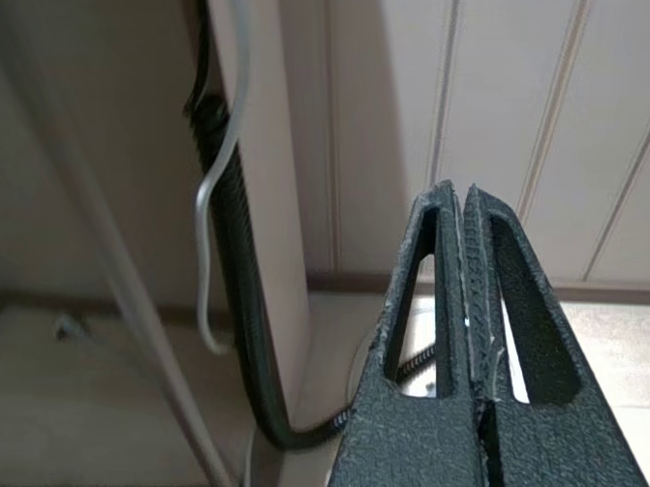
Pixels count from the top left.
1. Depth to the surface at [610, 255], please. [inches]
34.2 inches, roughly.
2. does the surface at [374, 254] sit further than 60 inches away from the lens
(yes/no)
No.
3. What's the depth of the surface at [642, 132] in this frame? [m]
Somewhere near 0.681 meters.
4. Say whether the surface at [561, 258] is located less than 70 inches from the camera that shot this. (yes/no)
Yes.
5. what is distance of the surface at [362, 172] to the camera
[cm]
About 79.7 centimeters from the camera.
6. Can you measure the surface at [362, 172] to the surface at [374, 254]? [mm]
Somewhere around 179 millimeters.
